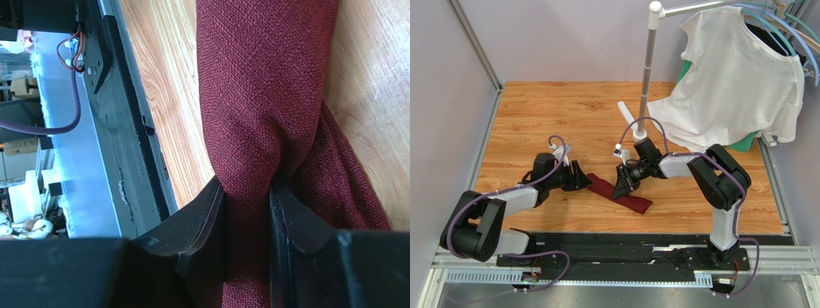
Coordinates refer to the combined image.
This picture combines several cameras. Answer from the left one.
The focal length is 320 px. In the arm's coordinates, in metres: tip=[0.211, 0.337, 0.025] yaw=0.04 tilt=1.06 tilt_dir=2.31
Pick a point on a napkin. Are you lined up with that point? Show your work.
Napkin: at (261, 79)
Where the gripper would land if lowered vertically: (269, 174)
Offset right in the picture ≈ 0.029 m (measured in the arm's xy plane; from this camera angle, the point appears left of the landing spot)
Offset up in the picture ≈ 0.045 m
Picture right, in the arm's axes = (cos(yaw), sin(yaw)) = (cos(0.04), sin(0.04)) = (0.999, 0.040)
Picture up, in the arm's axes = (-sin(yaw), cos(yaw)) = (-0.040, 0.999)
Move = offset right × picture right + offset up × picture up = 0.029 × (0.999, 0.040) + 0.045 × (-0.040, 0.999) = (0.027, 0.046) m
New position = tip + move = (0.211, 0.337) + (0.027, 0.046) = (0.238, 0.383) m
Distance to move = √(0.027² + 0.046²) = 0.053 m
Lined up (within 0.02 m)? 0.053 ≥ 0.02, so no
